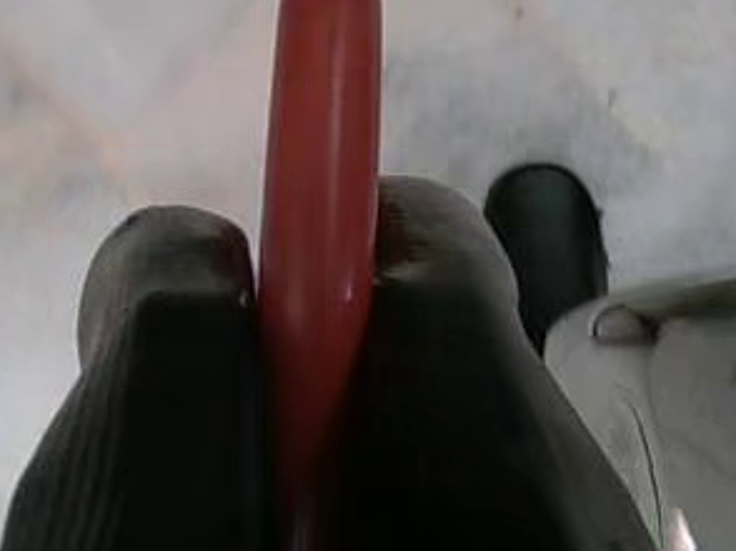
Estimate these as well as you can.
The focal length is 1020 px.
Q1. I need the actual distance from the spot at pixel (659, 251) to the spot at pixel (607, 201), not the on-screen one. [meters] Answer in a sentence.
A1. The distance is about 0.045 m.

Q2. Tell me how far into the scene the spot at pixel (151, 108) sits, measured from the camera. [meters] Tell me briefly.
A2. 0.644 m, roughly.

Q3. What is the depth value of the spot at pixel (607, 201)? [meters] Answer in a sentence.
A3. It's 0.652 m away.

